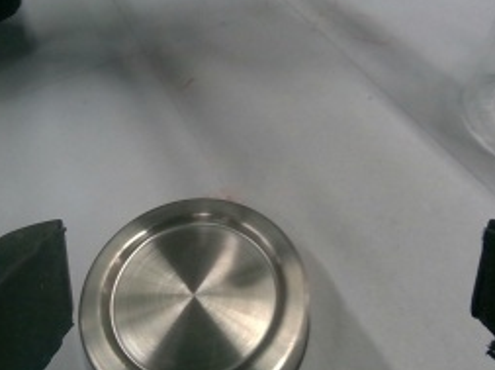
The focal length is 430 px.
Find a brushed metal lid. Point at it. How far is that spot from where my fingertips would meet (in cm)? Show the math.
Where the fingertips would meet: pixel (265, 235), depth ≈ 11.2 cm
Brushed metal lid: pixel (194, 300), depth ≈ 13.1 cm
Ahead = object depth - fingertip depth = 13.1 - 11.2 = 1.9 cm
Right of the fingertips ≈ -2.0 cm
Down from the fingertips ≈ 2.1 cm
Straight-line distance = √(ahead² + right² + down²) = √(1.9² + (-2.0)² + 2.1²) = 3.5 cm
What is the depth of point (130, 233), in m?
0.145
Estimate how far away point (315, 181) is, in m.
0.177
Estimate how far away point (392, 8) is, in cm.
24.5
